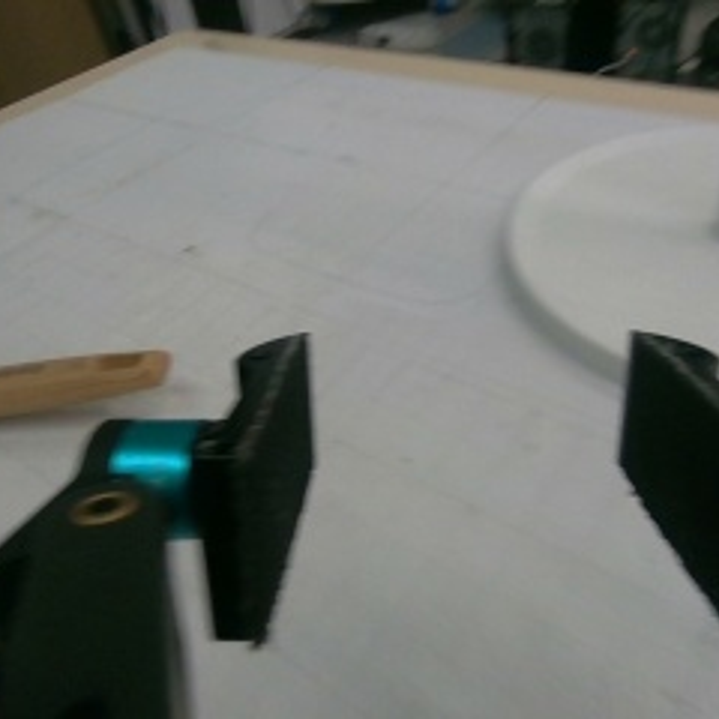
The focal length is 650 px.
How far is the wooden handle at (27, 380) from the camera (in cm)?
25.7
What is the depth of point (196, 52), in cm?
61.3
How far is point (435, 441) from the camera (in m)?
0.238
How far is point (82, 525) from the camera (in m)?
0.062
